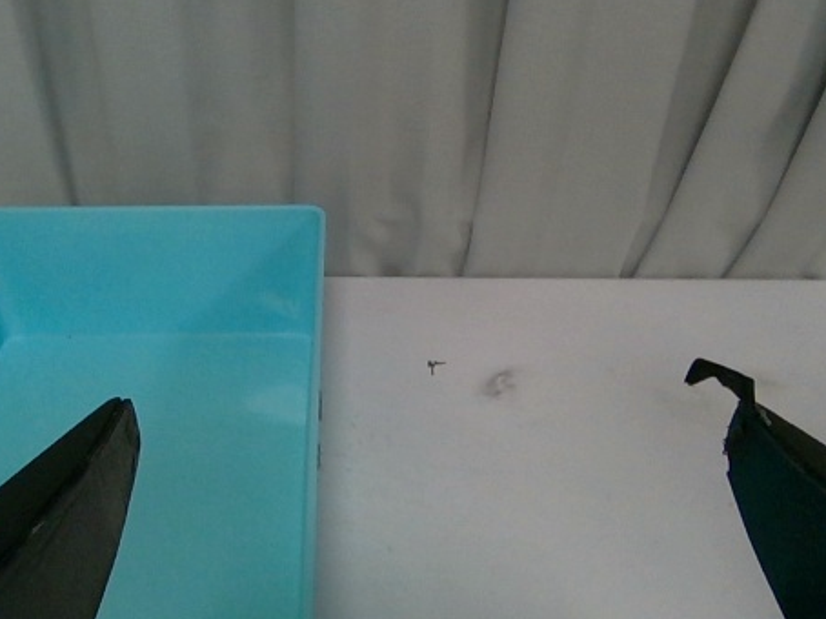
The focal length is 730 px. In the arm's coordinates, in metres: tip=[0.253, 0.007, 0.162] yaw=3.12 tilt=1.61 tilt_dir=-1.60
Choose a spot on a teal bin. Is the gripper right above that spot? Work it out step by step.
Teal bin: at (135, 350)
Where the gripper would land: below the picture
Gap right in the picture ~ -0.153 m
Gap up in the picture ~ 0.339 m
Picture right, in the arm's axes = (cos(yaw), sin(yaw)) = (cos(3.12), sin(3.12)) = (-1.000, 0.022)
Picture up, in the arm's axes = (-sin(yaw), cos(yaw)) = (-0.022, -1.000)
Move = gap right * picture right + gap up * picture up = -0.153 * (-1.000, 0.022) + 0.339 * (-0.022, -1.000) = (0.146, -0.342) m
New position = tip + move = (0.253, 0.007) + (0.146, -0.342) = (0.399, -0.335) m
Distance to move = sqrt(0.146**2 + (-0.342)**2) = 0.372 m
Lined up (within 0.02 m)? 0.372 >= 0.02, so no
